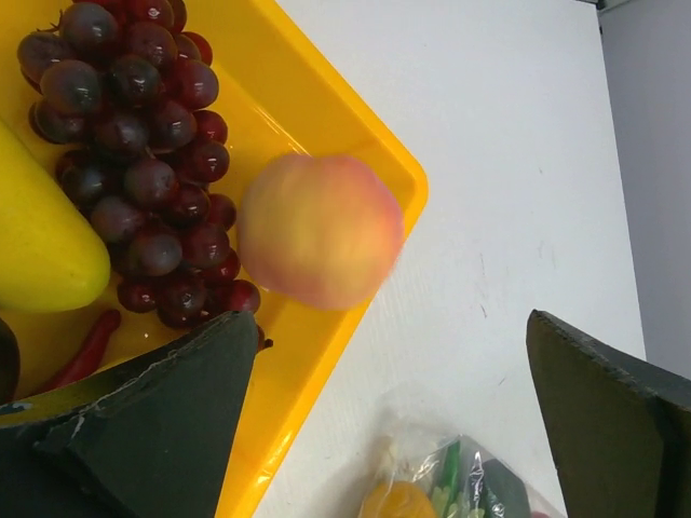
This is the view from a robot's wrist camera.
Work out how far point (x=98, y=214) is from the camera's viewpoint. I need it in inches. -> 7.9 in
What's the distance from my viewpoint to point (x=183, y=322) in inches? -> 9.1 in
Need depth of point (x=39, y=253) from the camera. I need it in inches. -> 7.1 in
Next, the distance between point (x=686, y=298) and point (x=183, y=322). I need it in inches. -> 24.3 in
